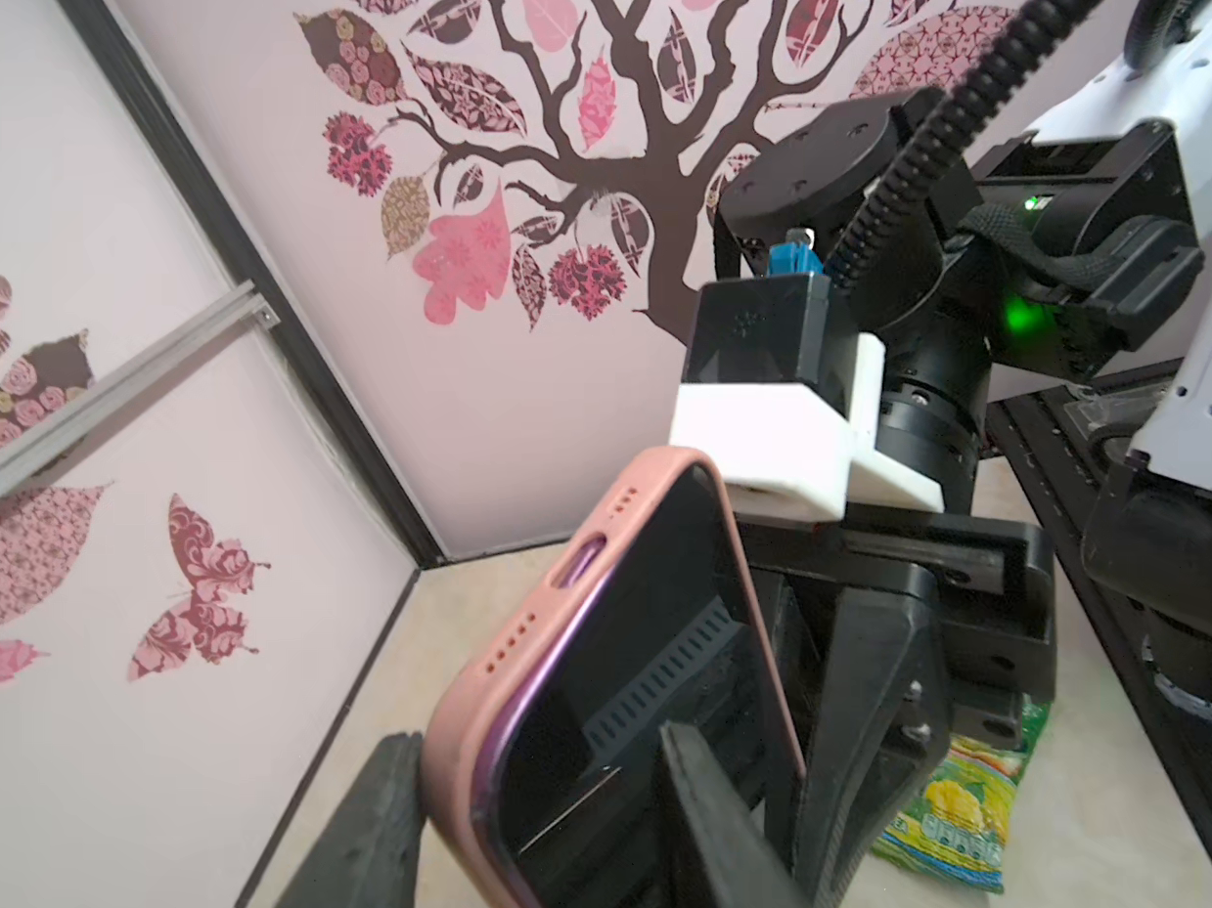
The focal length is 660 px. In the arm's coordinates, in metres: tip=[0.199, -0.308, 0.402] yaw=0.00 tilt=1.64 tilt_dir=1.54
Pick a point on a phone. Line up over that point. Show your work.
Phone: at (650, 699)
Where the gripper would land: (525, 774)
Gap right in the image ≈ 0.017 m
Gap up in the image ≈ 0.014 m
Image right, in the arm's axes = (cos(yaw), sin(yaw)) = (cos(0.00), sin(0.00)) = (1.000, 0.000)
Image up, in the arm's axes = (-sin(yaw), cos(yaw)) = (0.000, 1.000)
Move = gap right * image right + gap up * image up = 0.017 * (1.000, 0.000) + 0.014 * (0.000, 1.000) = (0.017, 0.014) m
Goal = tip + move = (0.199, -0.308) + (0.017, 0.014) = (0.216, -0.294) m
Length of the move = sqrt(0.017^2 + 0.014^2) = 0.022 m
Lined up already (within 0.02 m)? 0.022 >= 0.02, so no
